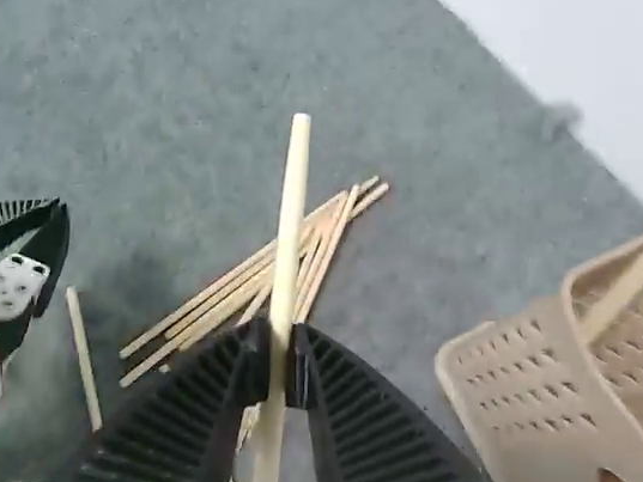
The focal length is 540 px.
Prompt: How far away from the viewer does the basket located at (525, 395) sit?
(A) 12 centimeters
(B) 29 centimeters
(C) 44 centimeters
(D) 19 centimeters
Response: (B) 29 centimeters

Prompt: Which is at less depth: the surface at (462, 115) or the surface at (219, 385)?
(A) the surface at (219, 385)
(B) the surface at (462, 115)
Response: (A) the surface at (219, 385)

Prompt: Depth to the surface at (7, 8), please.
(A) 6 centimeters
(B) 44 centimeters
(C) 23 centimeters
(D) 12 centimeters
Response: (B) 44 centimeters

Prompt: What's the distance between the basket located at (525, 395) and the surface at (219, 385)?
(A) 6 centimeters
(B) 12 centimeters
(C) 3 centimeters
(D) 23 centimeters
Response: (D) 23 centimeters

Prompt: Report the depth value at the surface at (68, 89).
(A) 80 centimeters
(B) 154 centimeters
(C) 295 centimeters
(D) 42 centimeters
Response: (D) 42 centimeters

Prompt: Ranking the surface at (387, 352) and the surface at (395, 165) by distance from the camera, which comes out farther?
(A) the surface at (387, 352)
(B) the surface at (395, 165)
Response: (B) the surface at (395, 165)

Prompt: Along the viewing direction, how far away is the surface at (281, 60)?
(A) 12 centimeters
(B) 46 centimeters
(C) 24 centimeters
Response: (B) 46 centimeters

